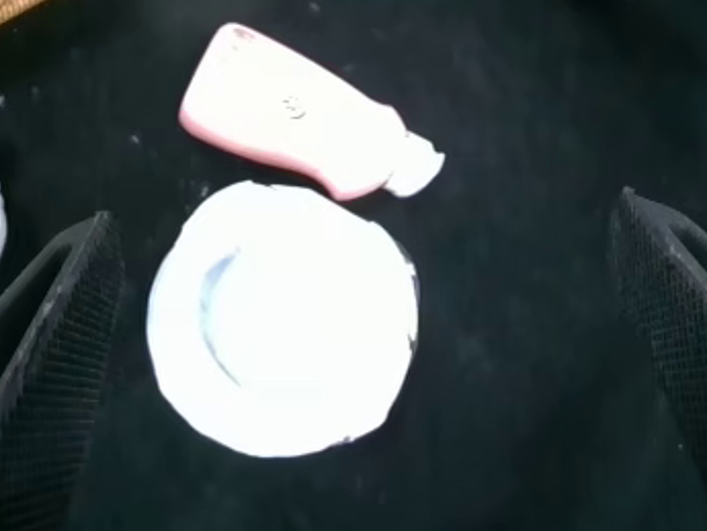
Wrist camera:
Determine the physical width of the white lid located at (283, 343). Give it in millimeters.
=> Edge to edge, the white lid located at (283, 343) spans 98 mm.
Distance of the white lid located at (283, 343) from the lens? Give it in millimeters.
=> From where the picture was taken, the white lid located at (283, 343) is about 241 mm away.
